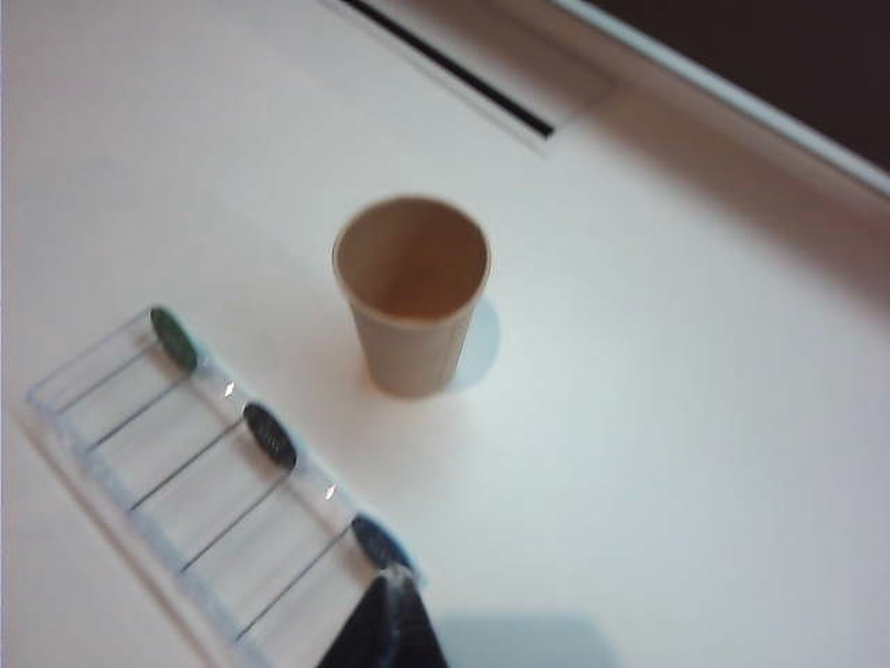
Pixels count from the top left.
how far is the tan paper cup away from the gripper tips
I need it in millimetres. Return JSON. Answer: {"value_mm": 259}
